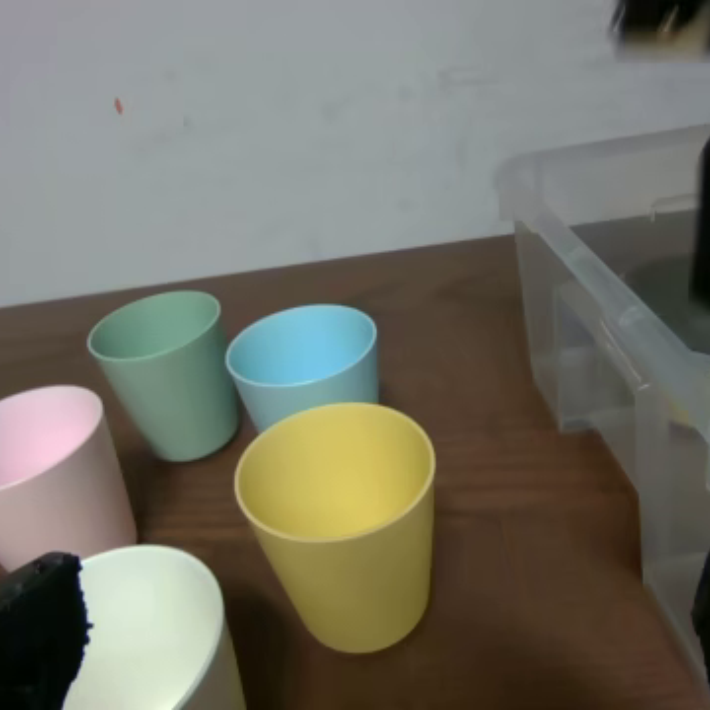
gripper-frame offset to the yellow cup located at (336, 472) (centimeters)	1.8 to the left, then 9.9 down, then 16.2 forward
